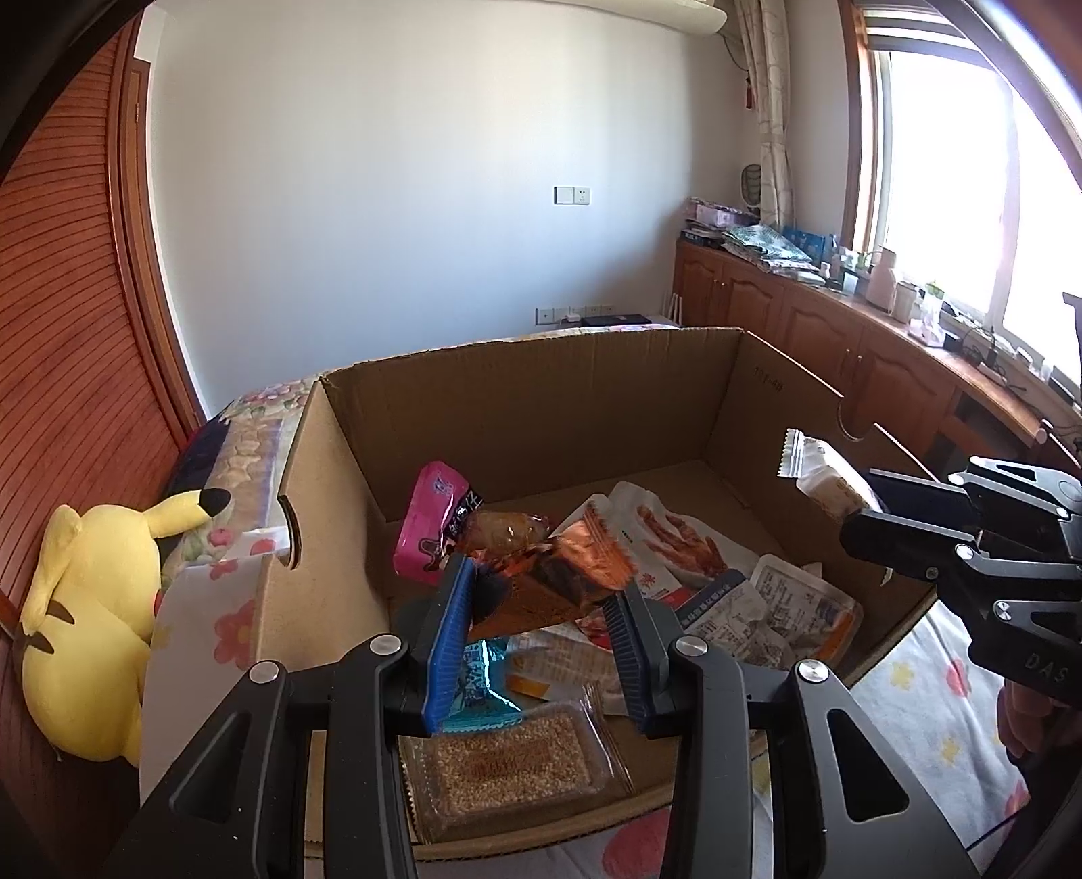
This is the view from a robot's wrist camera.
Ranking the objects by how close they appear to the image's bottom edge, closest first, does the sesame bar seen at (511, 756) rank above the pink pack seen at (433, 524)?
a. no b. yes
b
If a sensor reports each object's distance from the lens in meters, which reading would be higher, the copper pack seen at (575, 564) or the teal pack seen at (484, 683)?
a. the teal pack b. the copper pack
a
